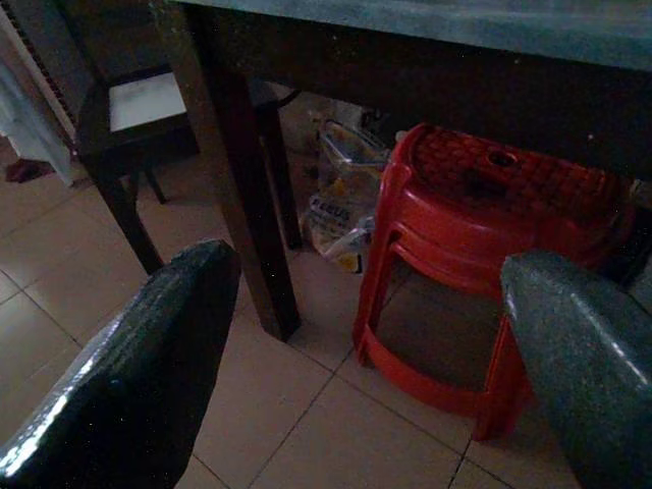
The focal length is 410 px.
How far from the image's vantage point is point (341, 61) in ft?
1.134

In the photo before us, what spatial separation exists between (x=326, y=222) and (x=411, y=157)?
0.434 meters

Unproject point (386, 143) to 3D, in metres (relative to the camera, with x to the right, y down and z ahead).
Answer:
(0.131, -0.212, 0.903)

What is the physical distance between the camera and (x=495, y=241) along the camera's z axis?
458 millimetres

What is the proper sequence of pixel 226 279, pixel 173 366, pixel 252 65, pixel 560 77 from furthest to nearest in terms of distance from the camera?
pixel 252 65, pixel 560 77, pixel 226 279, pixel 173 366

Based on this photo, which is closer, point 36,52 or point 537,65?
point 537,65

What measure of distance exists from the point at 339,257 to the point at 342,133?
29.1cm

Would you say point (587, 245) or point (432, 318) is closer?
point (587, 245)

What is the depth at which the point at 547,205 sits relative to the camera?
1.555 feet

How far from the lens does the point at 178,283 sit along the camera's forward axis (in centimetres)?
7.5

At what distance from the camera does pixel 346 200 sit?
0.874 meters

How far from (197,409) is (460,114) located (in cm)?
29.3

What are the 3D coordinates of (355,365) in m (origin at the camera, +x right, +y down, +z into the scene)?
(0.058, 0.255, 0.840)

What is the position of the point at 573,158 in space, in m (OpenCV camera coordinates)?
(0.168, -0.056, 0.280)

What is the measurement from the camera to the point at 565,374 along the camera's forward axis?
0.076 meters

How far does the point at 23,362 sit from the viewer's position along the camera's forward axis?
35.74 inches

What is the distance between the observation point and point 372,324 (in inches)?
29.15

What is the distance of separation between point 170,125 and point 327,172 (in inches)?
12.50

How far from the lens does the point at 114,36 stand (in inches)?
36.46

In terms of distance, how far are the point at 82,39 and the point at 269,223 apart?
2.124 ft

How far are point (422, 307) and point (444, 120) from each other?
65.7 cm

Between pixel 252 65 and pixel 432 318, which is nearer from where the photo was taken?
pixel 252 65

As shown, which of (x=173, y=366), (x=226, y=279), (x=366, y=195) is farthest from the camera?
(x=366, y=195)
